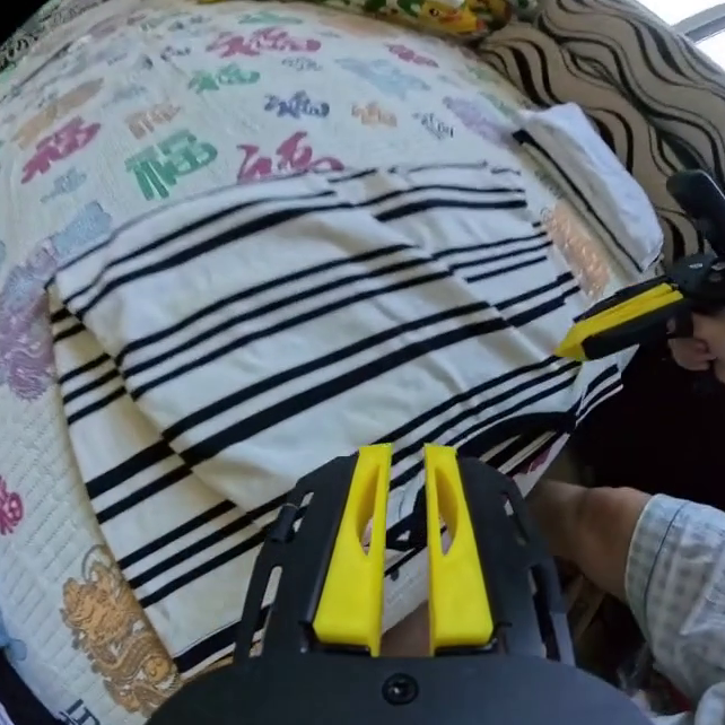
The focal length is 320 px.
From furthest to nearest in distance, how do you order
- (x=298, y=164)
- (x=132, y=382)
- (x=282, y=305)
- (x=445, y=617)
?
(x=298, y=164), (x=282, y=305), (x=132, y=382), (x=445, y=617)

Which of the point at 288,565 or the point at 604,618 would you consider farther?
the point at 604,618

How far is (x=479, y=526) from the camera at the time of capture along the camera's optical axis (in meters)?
0.07

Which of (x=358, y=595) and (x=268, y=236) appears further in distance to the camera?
(x=268, y=236)

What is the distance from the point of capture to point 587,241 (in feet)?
1.44

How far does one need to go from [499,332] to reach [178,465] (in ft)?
0.95

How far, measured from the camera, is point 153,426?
0.640ft

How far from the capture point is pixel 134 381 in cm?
18.3

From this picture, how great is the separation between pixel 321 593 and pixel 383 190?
12.76 inches

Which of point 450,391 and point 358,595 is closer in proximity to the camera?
point 358,595

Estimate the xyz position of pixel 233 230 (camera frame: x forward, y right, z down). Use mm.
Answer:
(228, -98, -102)

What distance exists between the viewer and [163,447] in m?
0.19

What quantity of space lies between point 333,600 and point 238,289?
0.21 meters

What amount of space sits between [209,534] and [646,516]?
416mm

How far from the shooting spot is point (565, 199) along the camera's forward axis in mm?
463

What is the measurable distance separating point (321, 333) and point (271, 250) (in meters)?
0.08

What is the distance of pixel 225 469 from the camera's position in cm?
19.1

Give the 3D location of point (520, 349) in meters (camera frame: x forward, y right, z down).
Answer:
(0.290, 0.153, -0.018)

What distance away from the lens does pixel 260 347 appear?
21.7 centimetres

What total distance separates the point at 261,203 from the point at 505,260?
24.6 centimetres

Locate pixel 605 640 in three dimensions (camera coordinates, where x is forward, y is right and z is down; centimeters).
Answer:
(36.7, 53.2, 58.7)

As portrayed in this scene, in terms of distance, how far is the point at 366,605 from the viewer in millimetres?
56

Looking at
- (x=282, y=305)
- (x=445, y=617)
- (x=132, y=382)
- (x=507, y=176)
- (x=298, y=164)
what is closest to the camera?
(x=445, y=617)
